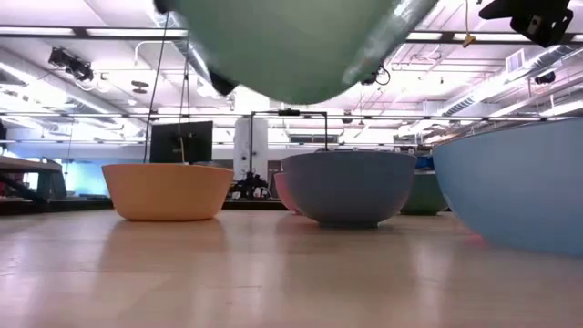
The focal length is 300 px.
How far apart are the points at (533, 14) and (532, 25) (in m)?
0.06
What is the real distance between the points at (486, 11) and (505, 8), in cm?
1.5
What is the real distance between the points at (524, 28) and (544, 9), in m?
0.07
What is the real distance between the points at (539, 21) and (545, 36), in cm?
1.9
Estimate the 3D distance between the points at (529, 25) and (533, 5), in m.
0.07
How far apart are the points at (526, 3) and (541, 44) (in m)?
0.07
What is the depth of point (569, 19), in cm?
30.5
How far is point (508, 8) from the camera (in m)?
0.28
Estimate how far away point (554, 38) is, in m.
0.32
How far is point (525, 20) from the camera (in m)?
0.35
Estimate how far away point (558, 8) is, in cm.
28.8
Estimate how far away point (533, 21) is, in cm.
33.5
